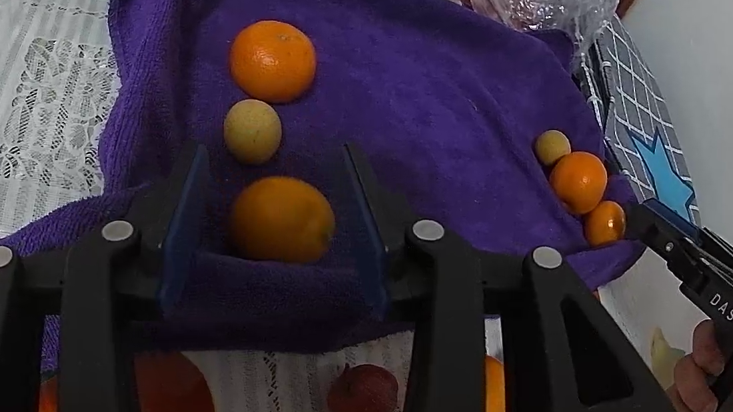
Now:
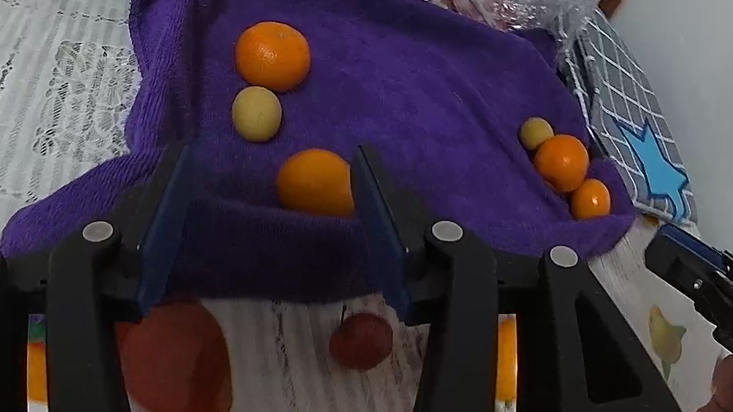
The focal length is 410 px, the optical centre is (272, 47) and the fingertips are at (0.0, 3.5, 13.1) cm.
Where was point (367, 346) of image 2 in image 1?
[370, 404]
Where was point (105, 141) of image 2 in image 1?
[77, 160]
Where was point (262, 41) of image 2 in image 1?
[261, 44]
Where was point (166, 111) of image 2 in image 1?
[143, 135]
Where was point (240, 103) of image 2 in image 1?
[234, 118]
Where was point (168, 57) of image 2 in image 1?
[148, 65]
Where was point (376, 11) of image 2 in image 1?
[387, 5]
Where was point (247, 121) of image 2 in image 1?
[241, 140]
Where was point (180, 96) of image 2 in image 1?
[162, 112]
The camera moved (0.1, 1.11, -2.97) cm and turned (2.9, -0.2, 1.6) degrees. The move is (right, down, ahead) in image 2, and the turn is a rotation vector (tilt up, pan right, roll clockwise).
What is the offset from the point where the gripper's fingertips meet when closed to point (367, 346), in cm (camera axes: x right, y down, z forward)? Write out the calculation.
In image 1: (370, 404)
Lens distortion: too large to triangulate
Depth ≈ 11.4 cm
Right of the camera ≈ 3.4 cm
Down from the camera ≈ 10.6 cm
Offset = (right, down, depth) - fingertips = (3.4, 10.6, 11.4) - (0.0, 3.5, 13.1) = (3.4, 7.1, -1.7) cm
Between the fingers? no
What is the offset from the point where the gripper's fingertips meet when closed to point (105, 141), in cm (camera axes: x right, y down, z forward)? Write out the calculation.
In image 1: (77, 160)
Lens distortion: too large to triangulate
Depth ≈ 16.7 cm
Right of the camera ≈ -7.4 cm
Down from the camera ≈ 4.1 cm
Offset = (right, down, depth) - fingertips = (-7.4, 4.1, 16.7) - (0.0, 3.5, 13.1) = (-7.4, 0.6, 3.6) cm
Between the fingers? no
